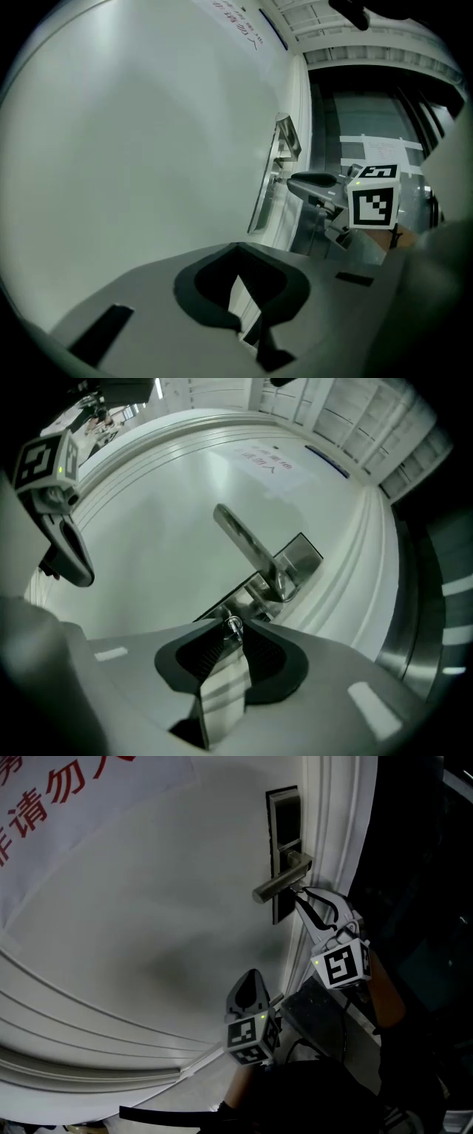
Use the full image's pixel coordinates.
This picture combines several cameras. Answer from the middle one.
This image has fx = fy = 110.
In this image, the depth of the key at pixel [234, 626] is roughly 6.0 in.
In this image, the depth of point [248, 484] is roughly 9.2 in.
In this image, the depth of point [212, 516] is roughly 8.0 in.
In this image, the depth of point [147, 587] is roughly 6.4 in.
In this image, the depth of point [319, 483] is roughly 10.7 in.
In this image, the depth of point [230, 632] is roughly 5.9 in.
